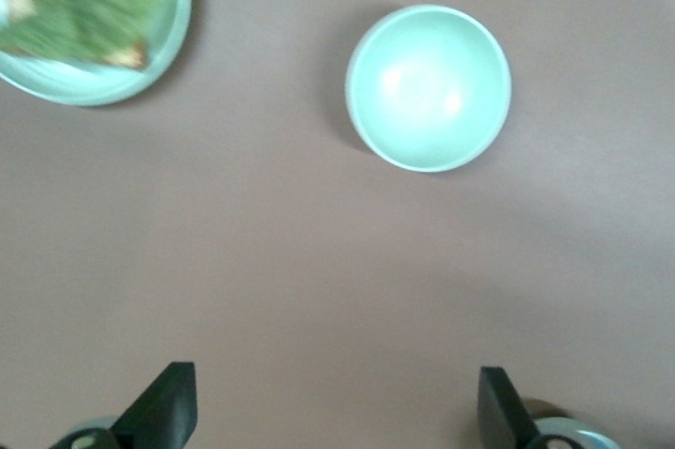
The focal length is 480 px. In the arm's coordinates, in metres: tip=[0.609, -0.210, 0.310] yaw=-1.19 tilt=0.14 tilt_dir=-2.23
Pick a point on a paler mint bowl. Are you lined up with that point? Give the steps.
Paler mint bowl: at (427, 88)
Where the gripper would land: (334, 207)
Gap right in the picture ≈ 0.089 m
Gap up in the picture ≈ 0.113 m
Picture right, in the arm's axes = (cos(yaw), sin(yaw)) = (cos(-1.19), sin(-1.19)) = (0.372, -0.928)
Picture up, in the arm's axes = (-sin(yaw), cos(yaw)) = (0.928, 0.372)
Move = gap right · picture right + gap up · picture up = 0.089 · (0.372, -0.928) + 0.113 · (0.928, 0.372) = (0.138, -0.041) m
New position = tip + move = (0.609, -0.210) + (0.138, -0.041) = (0.747, -0.251) m
Distance to move = √(0.138² + (-0.041)²) = 0.144 m
Lined up (within 0.02 m)? 0.144 ≥ 0.02, so no
